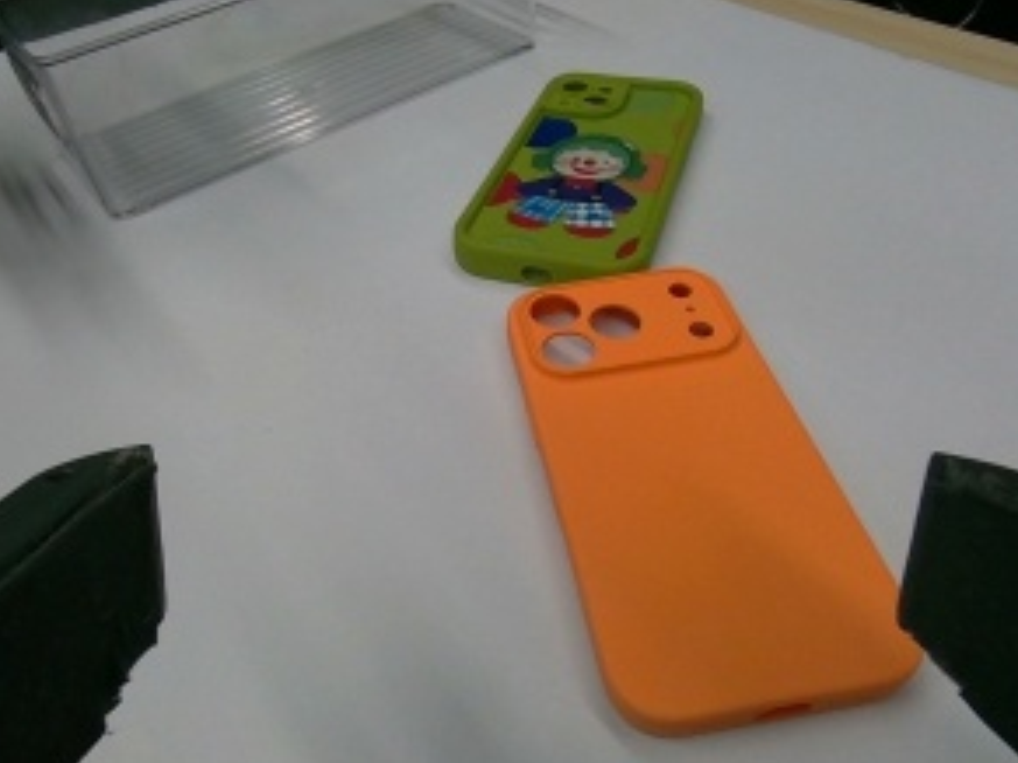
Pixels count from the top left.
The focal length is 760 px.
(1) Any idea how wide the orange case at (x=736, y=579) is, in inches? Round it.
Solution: Around 3in
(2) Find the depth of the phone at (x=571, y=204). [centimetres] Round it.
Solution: Around 30cm
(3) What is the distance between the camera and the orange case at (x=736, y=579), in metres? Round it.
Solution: Around 0.19m
